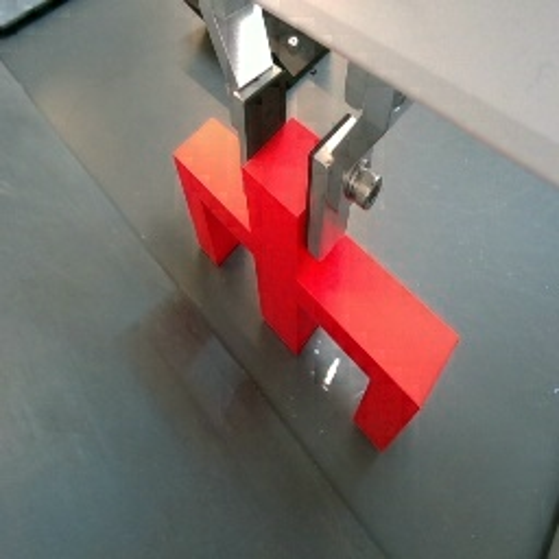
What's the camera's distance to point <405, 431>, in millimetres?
approximately 194 millimetres

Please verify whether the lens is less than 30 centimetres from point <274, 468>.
yes

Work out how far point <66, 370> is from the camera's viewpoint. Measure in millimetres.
approximately 139 millimetres

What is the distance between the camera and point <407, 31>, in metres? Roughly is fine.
approximately 0.07 metres

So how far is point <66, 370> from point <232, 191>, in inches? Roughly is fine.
approximately 4 inches

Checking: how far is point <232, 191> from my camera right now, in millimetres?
approximately 187 millimetres

